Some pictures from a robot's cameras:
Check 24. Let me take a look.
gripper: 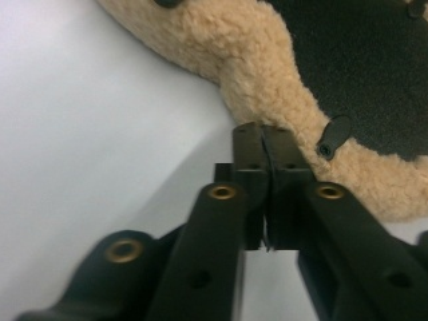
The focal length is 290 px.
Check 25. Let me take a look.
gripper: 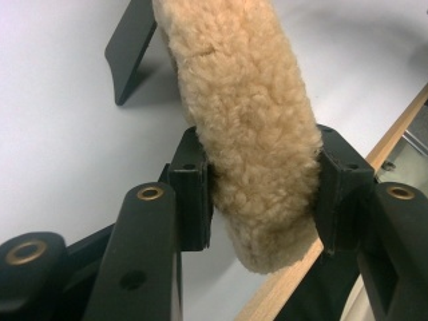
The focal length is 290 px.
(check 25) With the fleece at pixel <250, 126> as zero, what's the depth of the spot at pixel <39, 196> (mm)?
75
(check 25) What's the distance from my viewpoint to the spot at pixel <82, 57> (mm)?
213
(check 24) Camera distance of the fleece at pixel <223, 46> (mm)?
96
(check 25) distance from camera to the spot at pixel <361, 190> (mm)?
78
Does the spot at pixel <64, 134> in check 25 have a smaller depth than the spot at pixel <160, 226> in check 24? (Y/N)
N
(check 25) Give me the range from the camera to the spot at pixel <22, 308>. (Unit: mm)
51
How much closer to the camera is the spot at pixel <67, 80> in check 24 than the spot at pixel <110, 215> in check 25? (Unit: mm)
54
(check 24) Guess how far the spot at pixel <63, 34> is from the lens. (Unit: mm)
116
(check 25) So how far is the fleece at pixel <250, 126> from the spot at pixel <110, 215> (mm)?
110
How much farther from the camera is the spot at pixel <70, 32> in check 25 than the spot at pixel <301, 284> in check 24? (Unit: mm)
117
